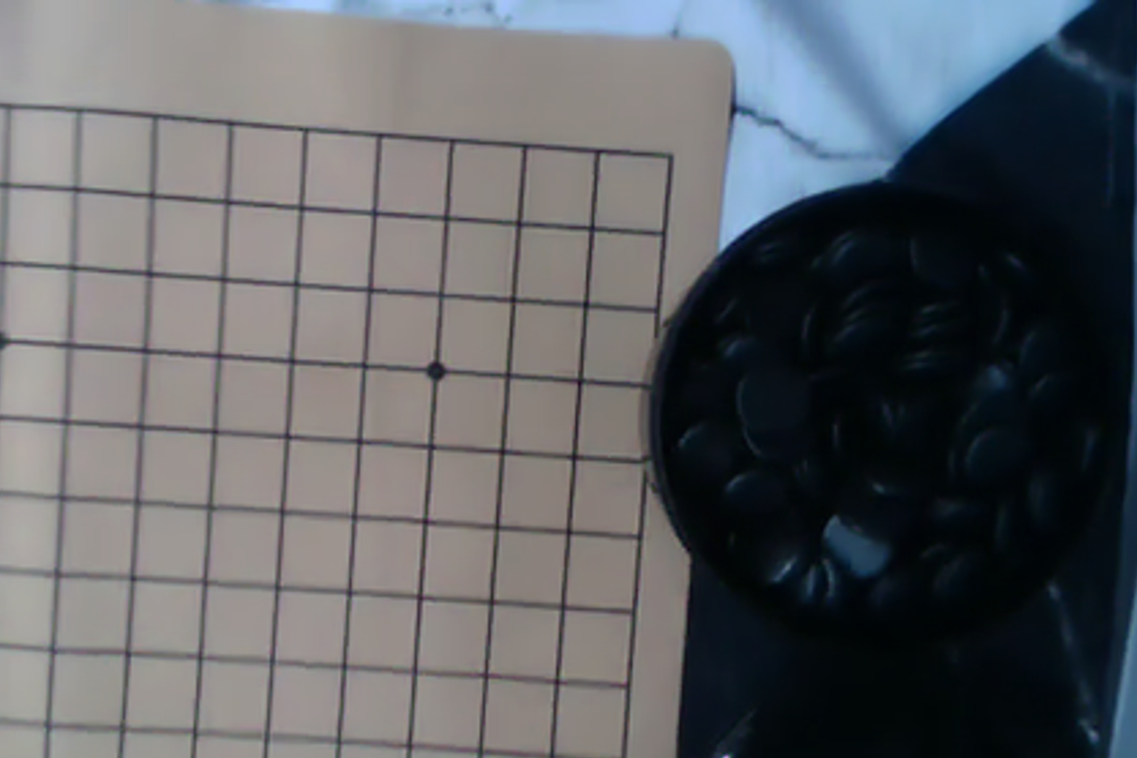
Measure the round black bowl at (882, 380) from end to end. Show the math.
Real span ≈ 12.9 cm
Opposite edges: (712, 263), (1049, 574)
Apparent span = √((1049 − 712)² + (574 − 263)²) = 459 px
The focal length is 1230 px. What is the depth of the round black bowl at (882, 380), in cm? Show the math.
Distance = focal length × real span / apparent span = 1230 × 12.9 / 459 = 34.6 cm
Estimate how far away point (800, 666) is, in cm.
38.9
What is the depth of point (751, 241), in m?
0.338
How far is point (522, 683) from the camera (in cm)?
38.9
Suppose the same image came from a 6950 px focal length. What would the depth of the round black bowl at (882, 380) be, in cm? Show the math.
Distance = focal length × real span / apparent span = 6950 × 12.9 / 459 = 195.3 cm
